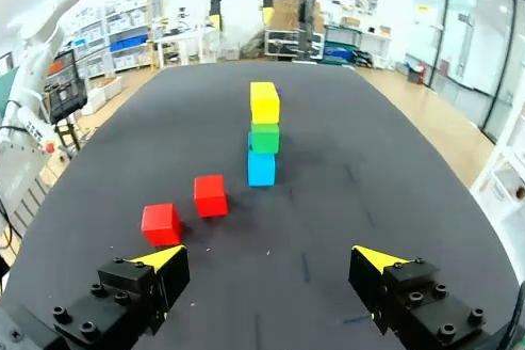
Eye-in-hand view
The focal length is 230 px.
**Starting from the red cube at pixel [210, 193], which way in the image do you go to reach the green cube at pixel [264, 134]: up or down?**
up

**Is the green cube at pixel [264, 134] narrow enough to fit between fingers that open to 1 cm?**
no

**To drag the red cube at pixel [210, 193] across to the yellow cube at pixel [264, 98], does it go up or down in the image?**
up

